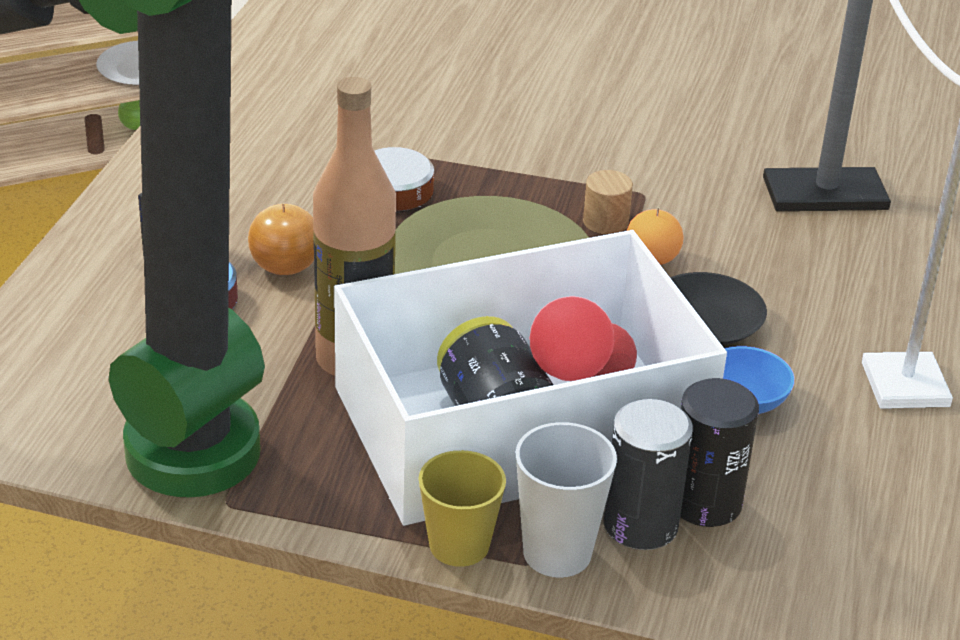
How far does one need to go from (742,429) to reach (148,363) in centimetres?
50.4

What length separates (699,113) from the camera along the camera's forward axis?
7.151 ft

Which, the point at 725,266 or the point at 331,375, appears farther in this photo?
the point at 725,266

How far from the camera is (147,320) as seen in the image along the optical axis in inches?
60.65

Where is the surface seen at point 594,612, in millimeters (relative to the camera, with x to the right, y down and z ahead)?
(95, 244, 1523)

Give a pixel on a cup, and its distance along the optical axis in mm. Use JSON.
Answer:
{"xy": [560, 510], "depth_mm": 1492}

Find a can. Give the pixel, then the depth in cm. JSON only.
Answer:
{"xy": [648, 474], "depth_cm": 152.6}

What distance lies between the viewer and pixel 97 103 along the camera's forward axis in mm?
3578

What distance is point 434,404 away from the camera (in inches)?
67.83

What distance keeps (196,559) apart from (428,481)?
4.371 ft

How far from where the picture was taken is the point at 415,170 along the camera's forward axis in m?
1.987

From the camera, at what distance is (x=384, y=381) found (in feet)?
5.126

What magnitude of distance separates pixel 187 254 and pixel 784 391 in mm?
602

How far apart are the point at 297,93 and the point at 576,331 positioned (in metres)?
0.699

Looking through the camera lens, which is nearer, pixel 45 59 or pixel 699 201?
pixel 699 201

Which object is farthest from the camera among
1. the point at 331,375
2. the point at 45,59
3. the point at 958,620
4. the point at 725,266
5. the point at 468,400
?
the point at 45,59

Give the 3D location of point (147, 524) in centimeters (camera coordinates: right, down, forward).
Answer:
(-29.1, 17.9, 159.9)

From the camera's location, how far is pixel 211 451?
1610 millimetres

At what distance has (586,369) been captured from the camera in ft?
5.344
